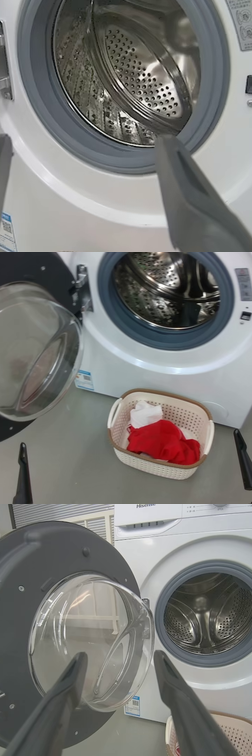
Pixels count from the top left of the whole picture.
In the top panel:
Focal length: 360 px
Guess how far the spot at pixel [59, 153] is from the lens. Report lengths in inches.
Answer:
23.9 inches
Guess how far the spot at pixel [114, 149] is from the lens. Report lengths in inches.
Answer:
23.0 inches
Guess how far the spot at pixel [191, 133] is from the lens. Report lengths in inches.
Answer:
18.8 inches
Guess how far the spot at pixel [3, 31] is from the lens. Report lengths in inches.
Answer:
22.4 inches
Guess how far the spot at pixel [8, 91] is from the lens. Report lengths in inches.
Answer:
23.9 inches
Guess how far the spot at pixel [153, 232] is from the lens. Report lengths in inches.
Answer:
21.5 inches
